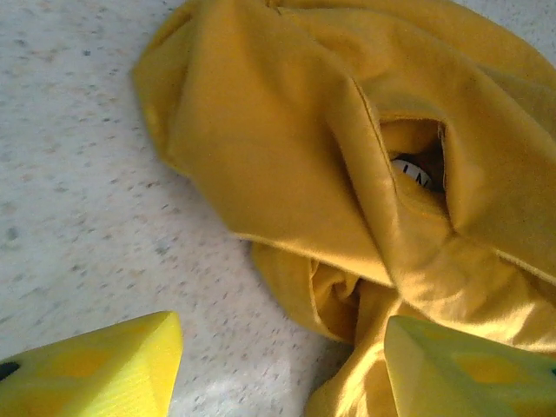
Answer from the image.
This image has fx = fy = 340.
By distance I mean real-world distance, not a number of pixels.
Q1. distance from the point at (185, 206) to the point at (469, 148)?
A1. 15.3 cm

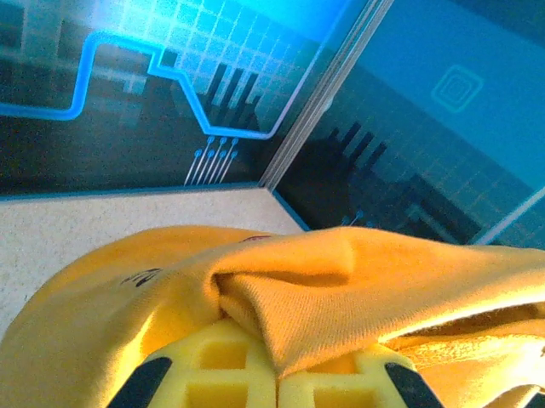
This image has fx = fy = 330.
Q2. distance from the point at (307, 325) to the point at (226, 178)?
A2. 82.7 cm

